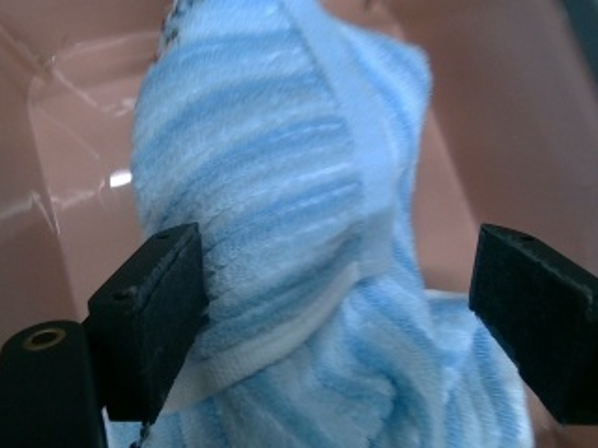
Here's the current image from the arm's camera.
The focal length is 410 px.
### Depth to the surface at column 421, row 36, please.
The surface at column 421, row 36 sits 18.9cm from the camera.

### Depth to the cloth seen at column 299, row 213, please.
The cloth seen at column 299, row 213 sits 9.2cm from the camera.

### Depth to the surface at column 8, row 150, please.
The surface at column 8, row 150 sits 15.0cm from the camera.

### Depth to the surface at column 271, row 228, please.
The surface at column 271, row 228 sits 9.0cm from the camera.

